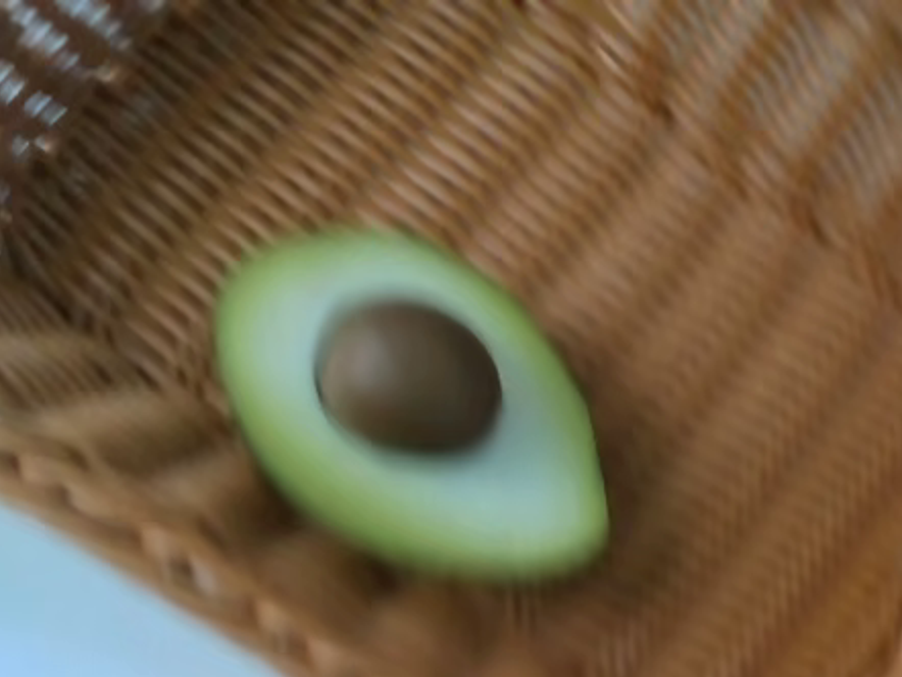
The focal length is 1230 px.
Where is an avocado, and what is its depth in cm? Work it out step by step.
Pixel: (409, 406)
Opposite edges: (231, 404), (584, 404)
Span in pixels = 584 - 231 = 353 px
Real span ~ 7.7 cm
Depth = focal length * real span / span in pixels = 1230 * 7.7 / 353 = 26.8 cm
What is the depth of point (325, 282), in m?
0.248
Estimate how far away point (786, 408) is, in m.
0.302
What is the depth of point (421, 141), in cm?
29.6
